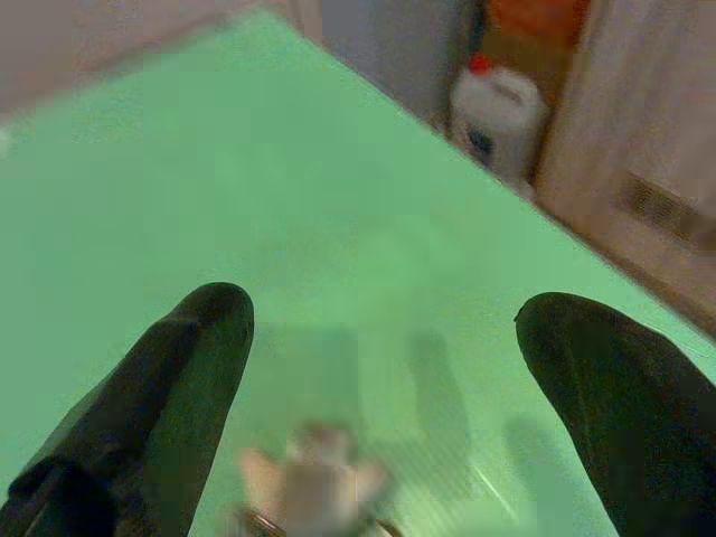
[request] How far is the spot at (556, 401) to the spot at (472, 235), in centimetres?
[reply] It comes to 15.3 centimetres.
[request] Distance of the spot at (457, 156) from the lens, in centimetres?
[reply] The camera is 26.9 centimetres from the spot at (457, 156).
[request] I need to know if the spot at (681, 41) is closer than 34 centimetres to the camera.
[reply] no
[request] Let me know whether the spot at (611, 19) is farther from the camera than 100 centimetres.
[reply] no
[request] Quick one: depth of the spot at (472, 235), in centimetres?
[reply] Roughly 23.4 centimetres from the viewpoint.
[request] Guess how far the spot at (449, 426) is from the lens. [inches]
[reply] About 7.1 inches.
